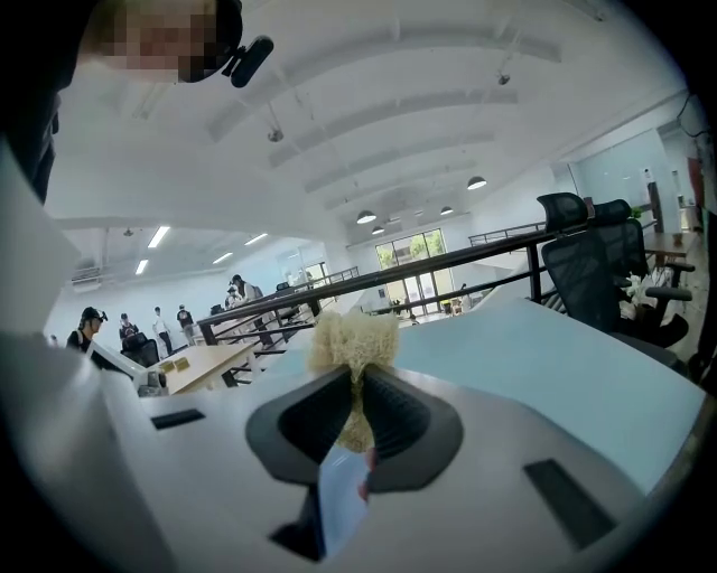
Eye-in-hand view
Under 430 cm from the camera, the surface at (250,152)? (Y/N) Y
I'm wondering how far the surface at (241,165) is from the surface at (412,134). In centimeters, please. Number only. 404.4
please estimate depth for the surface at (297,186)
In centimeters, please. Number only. 436.4
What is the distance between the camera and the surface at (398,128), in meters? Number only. 3.099
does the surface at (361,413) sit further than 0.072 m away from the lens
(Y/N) Y
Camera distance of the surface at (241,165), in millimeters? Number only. 2475
